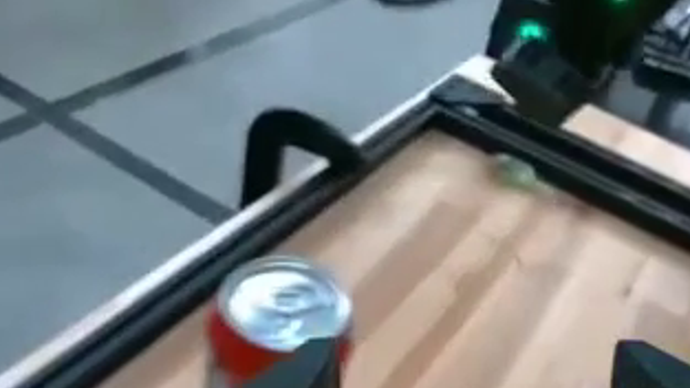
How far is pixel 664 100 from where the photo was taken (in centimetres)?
252.4

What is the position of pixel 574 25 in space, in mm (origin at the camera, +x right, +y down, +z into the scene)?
(141, -103, 435)

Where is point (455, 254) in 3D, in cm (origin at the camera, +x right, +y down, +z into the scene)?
(8.6, 4.7, 54.6)

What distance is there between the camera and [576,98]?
0.428 meters

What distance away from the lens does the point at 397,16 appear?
10.181ft

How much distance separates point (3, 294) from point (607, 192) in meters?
1.356

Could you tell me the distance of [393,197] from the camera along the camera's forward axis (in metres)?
0.591

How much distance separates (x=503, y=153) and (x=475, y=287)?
18.7 centimetres

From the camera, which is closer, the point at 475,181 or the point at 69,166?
the point at 475,181

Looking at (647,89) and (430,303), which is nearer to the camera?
(430,303)

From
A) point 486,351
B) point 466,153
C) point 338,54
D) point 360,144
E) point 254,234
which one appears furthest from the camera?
point 338,54

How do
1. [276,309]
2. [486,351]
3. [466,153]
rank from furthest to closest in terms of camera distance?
[466,153]
[486,351]
[276,309]

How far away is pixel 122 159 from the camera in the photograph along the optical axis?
6.609 feet

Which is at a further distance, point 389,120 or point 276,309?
point 389,120

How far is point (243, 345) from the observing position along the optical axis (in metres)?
0.294

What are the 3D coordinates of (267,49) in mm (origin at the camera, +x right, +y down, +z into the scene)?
(-269, -517, 2675)

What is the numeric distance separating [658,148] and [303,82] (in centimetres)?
187.6

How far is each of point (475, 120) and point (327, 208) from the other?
7.81 inches

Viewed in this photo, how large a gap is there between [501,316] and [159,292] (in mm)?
232

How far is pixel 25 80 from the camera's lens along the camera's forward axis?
225.4 cm

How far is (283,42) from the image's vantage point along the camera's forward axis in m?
2.728

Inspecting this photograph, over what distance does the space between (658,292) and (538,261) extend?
0.329 feet

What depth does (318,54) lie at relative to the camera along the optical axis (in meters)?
2.705
